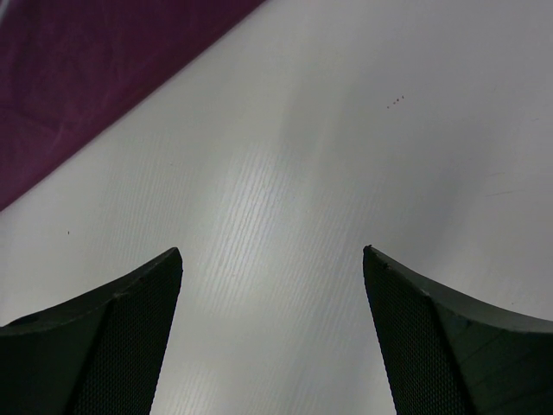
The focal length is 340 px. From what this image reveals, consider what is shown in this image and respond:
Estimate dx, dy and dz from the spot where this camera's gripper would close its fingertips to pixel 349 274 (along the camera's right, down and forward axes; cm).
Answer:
(6.0, 3.1, 11.5)

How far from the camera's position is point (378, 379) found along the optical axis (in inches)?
10.25

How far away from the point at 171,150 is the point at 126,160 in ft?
0.17

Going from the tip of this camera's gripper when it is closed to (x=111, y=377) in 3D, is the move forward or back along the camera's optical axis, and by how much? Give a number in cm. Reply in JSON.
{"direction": "back", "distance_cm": 6.3}

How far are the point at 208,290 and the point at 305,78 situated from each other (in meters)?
0.20

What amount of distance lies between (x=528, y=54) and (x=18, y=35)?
0.47m

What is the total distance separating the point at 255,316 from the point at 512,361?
0.822 feet

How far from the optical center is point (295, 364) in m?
0.28

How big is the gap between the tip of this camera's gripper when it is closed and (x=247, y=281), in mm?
151

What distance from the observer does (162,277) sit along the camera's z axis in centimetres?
12.6

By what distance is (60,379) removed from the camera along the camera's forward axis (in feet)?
0.22

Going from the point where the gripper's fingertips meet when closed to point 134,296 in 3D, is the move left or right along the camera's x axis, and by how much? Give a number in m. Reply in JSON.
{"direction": "left", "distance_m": 0.040}

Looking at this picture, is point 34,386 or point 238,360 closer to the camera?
point 34,386

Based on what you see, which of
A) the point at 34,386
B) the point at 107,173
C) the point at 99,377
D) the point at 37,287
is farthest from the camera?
the point at 37,287

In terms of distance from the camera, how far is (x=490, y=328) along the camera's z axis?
6.5 centimetres

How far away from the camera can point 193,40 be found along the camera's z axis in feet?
0.97

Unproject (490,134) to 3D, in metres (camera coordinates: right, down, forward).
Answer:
(0.147, -0.050, 0.229)

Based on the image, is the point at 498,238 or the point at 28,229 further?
the point at 28,229

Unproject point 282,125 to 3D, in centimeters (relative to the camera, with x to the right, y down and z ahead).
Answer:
(0.7, -6.7, 27.6)

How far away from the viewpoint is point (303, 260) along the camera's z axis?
0.903 feet

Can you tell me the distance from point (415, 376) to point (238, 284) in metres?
0.21

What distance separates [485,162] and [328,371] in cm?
19.7

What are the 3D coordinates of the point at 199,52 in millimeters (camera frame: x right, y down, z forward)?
(-67, -137, 296)

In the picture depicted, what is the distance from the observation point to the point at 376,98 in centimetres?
25.1

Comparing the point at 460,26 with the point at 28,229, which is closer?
the point at 460,26

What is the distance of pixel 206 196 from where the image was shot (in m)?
0.30

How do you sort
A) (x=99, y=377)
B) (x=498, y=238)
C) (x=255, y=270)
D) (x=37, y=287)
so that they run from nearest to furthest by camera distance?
1. (x=99, y=377)
2. (x=498, y=238)
3. (x=255, y=270)
4. (x=37, y=287)
